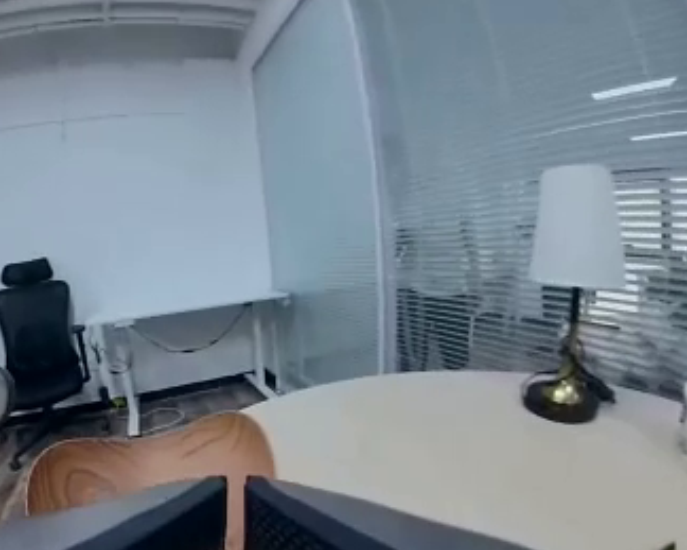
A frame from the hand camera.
The wooden chair at pixel x=147, y=466 appears at a camera distance of 0.28 m.
The distance between the lens and the spot at x=410, y=247 is 1.21 m.
The distance from the spot at x=314, y=168 to the wooden chair at pixel x=147, y=466 is 1.55 m.
distance from the spot at x=255, y=47 to the spot at x=406, y=228 is roughly 1.75 m
The distance from the camera to the spot at x=115, y=160 is 1.72 m.
